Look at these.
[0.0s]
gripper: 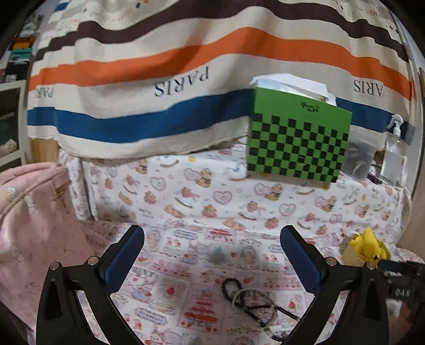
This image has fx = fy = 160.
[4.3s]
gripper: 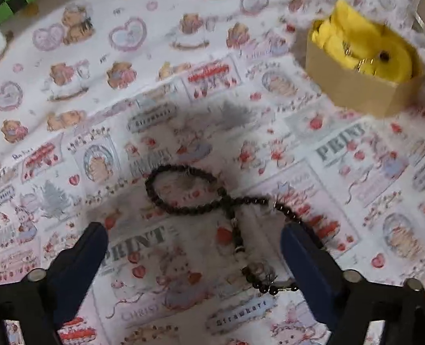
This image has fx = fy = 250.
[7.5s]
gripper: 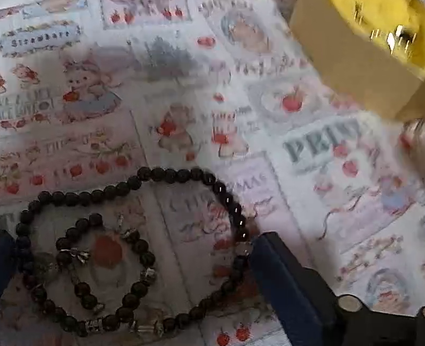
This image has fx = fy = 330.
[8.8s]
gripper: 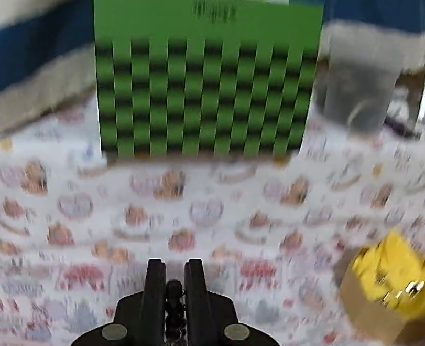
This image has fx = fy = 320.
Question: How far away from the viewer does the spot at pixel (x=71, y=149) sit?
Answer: Approx. 26.9 cm.

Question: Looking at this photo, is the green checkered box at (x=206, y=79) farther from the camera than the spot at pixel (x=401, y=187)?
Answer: No.

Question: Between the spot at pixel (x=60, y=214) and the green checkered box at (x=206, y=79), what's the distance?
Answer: Approx. 19.6 cm.

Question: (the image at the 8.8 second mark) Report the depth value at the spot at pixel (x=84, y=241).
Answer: Approx. 31.9 cm.

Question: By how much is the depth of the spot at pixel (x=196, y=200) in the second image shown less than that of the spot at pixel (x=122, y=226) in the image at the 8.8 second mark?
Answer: 15.1 cm.

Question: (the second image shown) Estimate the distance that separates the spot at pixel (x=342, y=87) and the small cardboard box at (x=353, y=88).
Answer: Approx. 1.0 cm.

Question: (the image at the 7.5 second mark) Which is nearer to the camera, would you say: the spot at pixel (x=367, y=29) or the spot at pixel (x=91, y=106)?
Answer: The spot at pixel (x=91, y=106).

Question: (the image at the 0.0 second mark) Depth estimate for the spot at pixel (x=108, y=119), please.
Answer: Approx. 28.4 cm.

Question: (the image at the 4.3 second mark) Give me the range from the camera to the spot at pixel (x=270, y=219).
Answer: Approx. 15.5 cm.

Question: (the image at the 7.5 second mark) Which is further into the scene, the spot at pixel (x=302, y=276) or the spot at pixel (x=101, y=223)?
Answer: The spot at pixel (x=101, y=223).

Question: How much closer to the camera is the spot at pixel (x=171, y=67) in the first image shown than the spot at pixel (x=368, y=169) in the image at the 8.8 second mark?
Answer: 8.1 cm.

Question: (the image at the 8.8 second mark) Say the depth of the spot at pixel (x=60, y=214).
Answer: Approx. 29.7 cm.

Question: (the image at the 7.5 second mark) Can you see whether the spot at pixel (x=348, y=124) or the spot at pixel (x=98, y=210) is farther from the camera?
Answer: The spot at pixel (x=348, y=124).

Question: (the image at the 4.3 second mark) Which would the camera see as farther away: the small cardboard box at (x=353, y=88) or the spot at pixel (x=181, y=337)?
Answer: The small cardboard box at (x=353, y=88).

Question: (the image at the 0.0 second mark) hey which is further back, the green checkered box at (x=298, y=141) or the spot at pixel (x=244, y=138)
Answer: The spot at pixel (x=244, y=138).

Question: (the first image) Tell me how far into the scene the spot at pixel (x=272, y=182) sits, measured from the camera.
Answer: Approx. 28.0 cm.

